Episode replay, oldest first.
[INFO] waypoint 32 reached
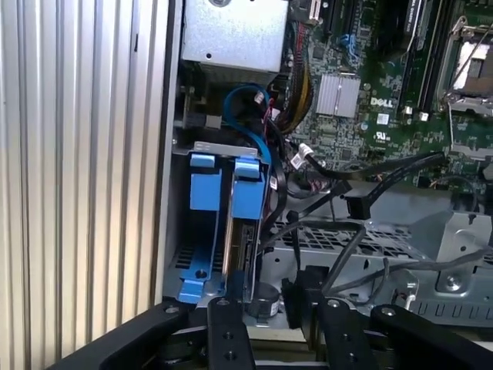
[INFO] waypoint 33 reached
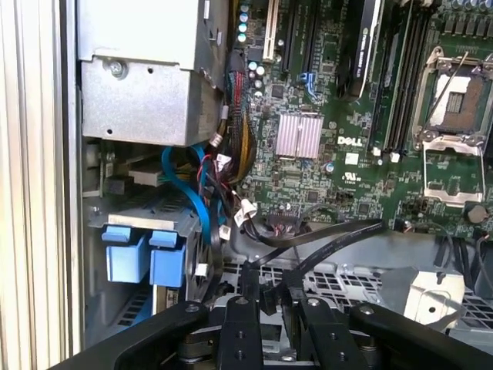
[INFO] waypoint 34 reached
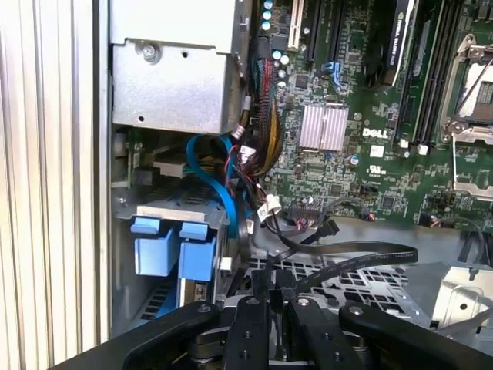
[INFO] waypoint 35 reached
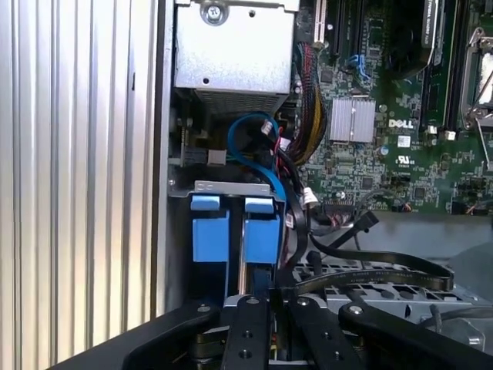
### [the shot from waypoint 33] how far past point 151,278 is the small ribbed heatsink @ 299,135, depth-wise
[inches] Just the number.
4.1

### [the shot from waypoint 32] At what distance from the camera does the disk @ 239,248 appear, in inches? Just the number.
8.7

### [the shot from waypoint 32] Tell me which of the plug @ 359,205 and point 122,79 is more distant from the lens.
point 122,79

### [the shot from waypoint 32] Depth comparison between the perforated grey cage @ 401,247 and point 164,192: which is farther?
perforated grey cage @ 401,247

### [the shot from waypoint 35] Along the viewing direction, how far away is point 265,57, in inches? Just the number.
6.4

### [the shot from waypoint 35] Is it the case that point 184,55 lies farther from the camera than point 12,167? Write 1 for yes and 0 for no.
0

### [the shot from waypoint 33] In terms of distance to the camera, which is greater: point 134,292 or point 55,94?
point 134,292

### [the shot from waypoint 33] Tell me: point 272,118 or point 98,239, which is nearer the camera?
point 98,239

